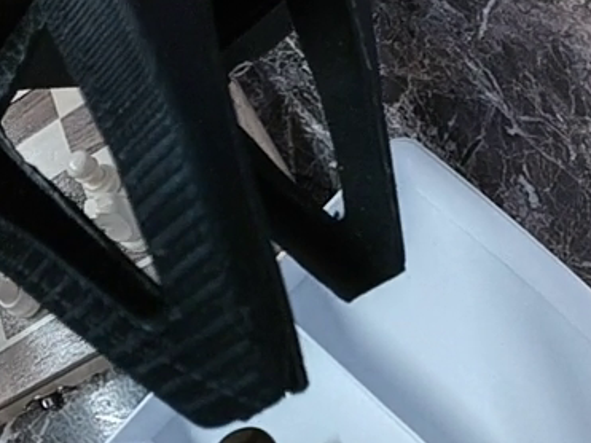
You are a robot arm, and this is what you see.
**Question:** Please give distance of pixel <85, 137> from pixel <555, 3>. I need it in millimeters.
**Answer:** 249

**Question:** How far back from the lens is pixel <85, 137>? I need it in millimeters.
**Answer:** 241

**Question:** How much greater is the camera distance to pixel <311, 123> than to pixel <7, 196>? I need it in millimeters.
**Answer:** 190

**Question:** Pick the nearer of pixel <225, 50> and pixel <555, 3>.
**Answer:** pixel <225, 50>

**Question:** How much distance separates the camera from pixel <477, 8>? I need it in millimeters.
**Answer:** 263

